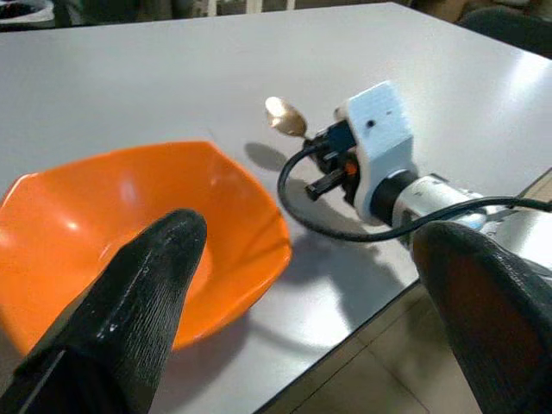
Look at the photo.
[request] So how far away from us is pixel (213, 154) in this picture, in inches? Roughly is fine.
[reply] Roughly 12 in
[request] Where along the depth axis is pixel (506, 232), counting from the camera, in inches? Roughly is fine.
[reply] Roughly 8 in
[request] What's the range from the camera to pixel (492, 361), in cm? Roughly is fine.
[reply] Roughly 7 cm
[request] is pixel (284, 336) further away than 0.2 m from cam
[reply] Yes
